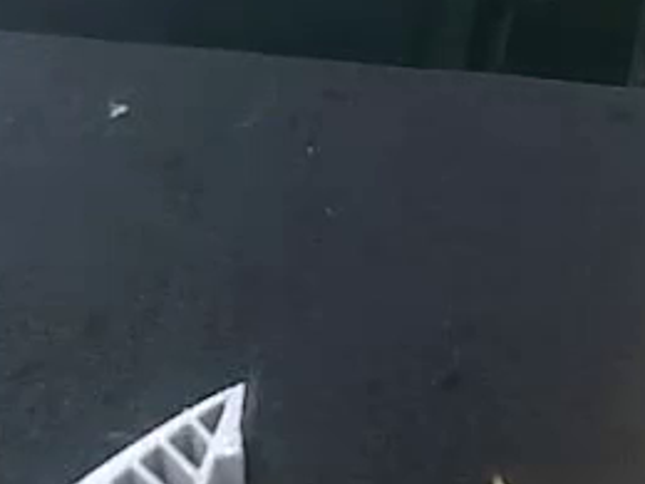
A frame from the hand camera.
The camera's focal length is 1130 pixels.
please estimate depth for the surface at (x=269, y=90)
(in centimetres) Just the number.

45.8

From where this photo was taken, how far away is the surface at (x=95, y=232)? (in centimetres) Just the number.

38.1

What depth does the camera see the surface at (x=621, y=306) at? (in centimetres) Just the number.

36.3

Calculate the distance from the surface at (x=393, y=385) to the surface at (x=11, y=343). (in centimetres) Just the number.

11.2

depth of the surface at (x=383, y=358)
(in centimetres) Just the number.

33.9

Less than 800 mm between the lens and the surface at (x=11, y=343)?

yes

